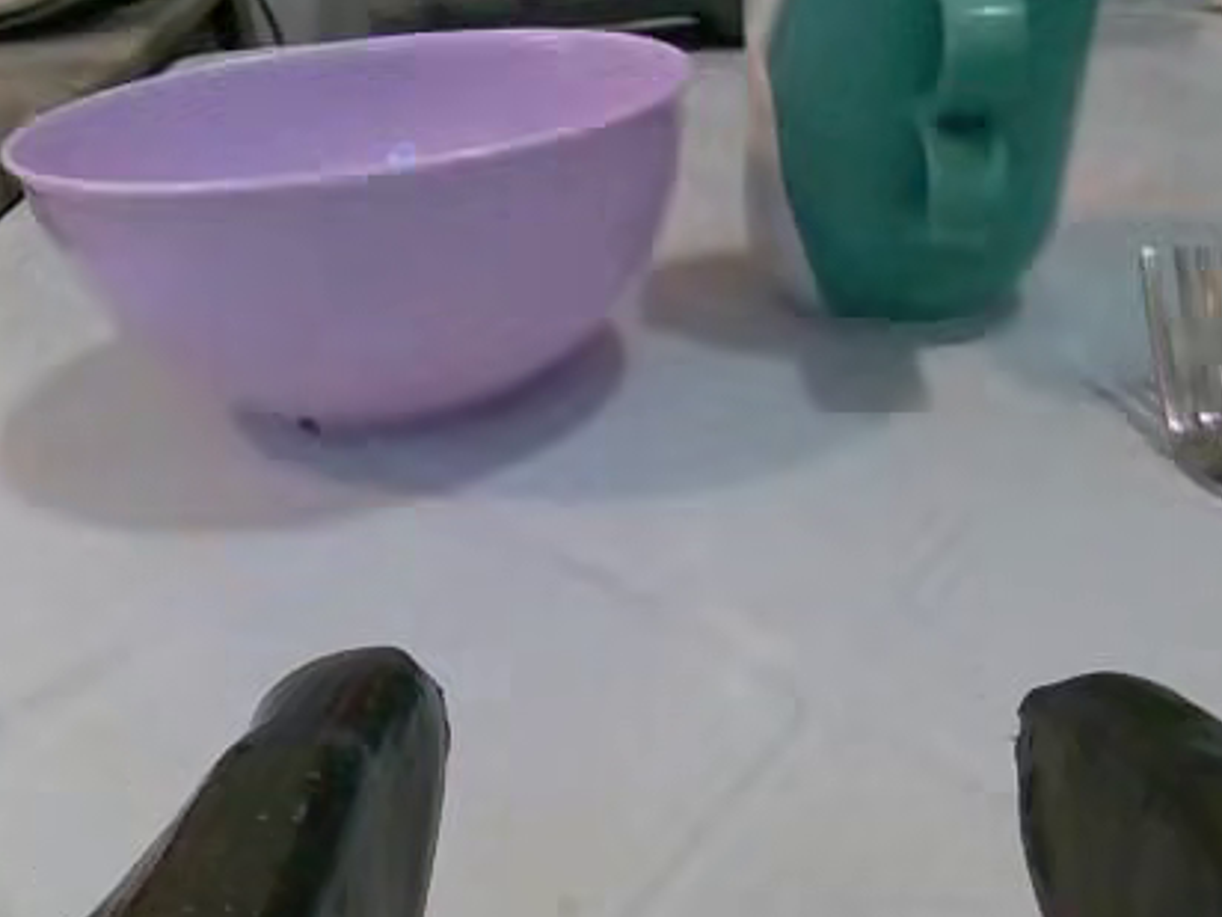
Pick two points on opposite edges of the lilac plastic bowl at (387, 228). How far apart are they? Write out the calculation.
Physical span ≈ 11.6 cm
Edges: (86, 266), (669, 193)
Apparent span = sqrt((669 - 86)^2 + (266 - 193)^2) = 588 px
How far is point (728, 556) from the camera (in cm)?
22.2
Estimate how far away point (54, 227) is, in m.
0.231
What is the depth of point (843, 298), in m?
0.291
